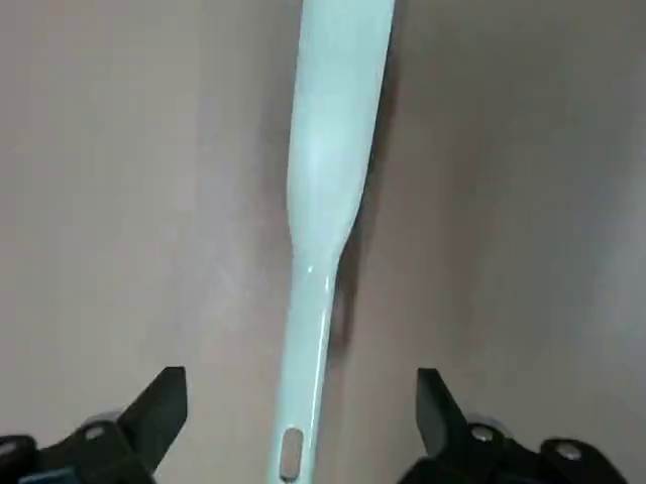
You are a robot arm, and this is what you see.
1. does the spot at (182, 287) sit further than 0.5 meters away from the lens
Nope.
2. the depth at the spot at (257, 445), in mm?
Roughly 289 millimeters from the viewpoint.
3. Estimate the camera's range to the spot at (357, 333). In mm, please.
It's 260 millimeters away.
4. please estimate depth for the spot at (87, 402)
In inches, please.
About 11.1 inches.
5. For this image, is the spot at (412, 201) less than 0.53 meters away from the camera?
Yep.
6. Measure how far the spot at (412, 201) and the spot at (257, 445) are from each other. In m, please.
Approximately 0.210 meters.
